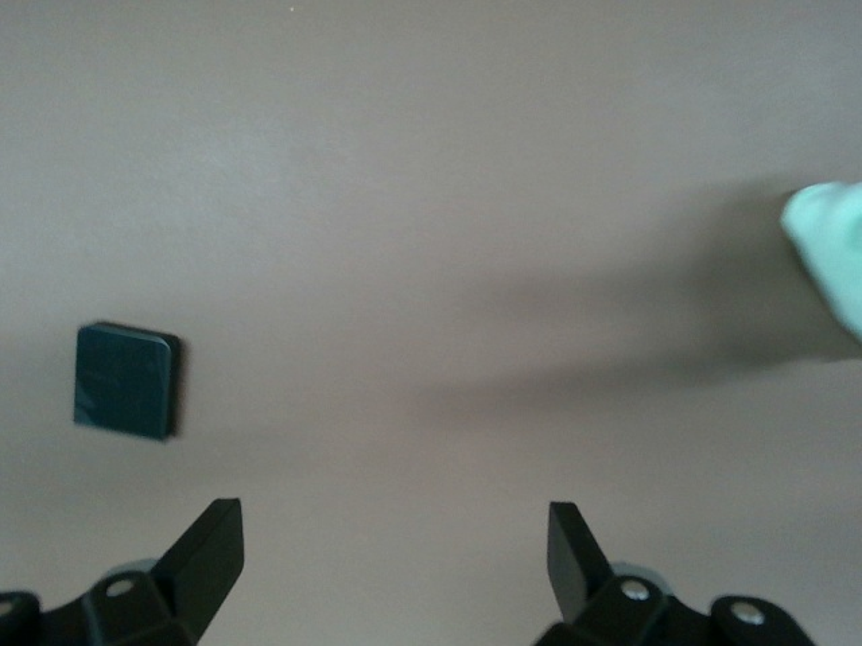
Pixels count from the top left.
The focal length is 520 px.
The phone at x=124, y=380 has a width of 77 millimeters.
